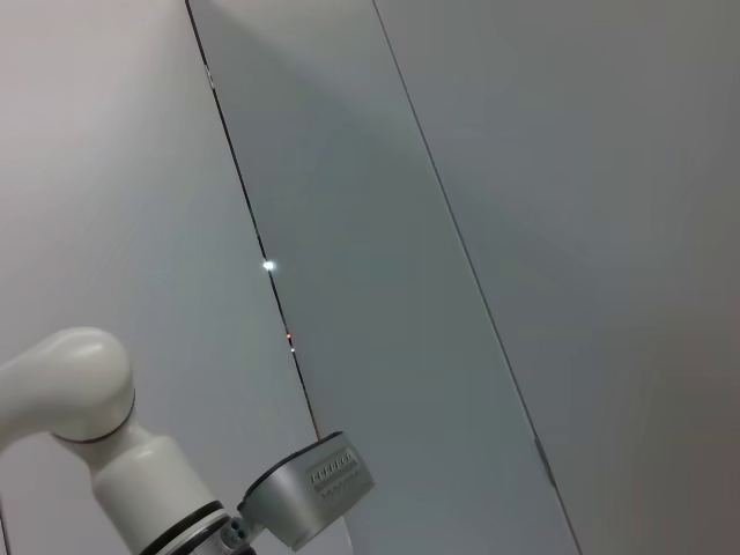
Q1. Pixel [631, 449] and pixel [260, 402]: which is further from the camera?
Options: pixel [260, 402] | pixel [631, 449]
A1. pixel [260, 402]

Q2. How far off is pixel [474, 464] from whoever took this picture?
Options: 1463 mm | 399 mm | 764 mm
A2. 764 mm

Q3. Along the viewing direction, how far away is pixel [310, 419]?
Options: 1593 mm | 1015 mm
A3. 1015 mm

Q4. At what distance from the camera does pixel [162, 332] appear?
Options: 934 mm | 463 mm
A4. 934 mm

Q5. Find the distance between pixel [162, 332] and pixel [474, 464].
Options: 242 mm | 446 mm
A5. 446 mm

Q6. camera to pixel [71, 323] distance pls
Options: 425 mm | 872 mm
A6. 872 mm

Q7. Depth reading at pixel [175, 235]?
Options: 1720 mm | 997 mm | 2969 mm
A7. 997 mm

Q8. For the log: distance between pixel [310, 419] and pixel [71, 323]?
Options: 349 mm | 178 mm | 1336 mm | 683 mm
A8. 349 mm

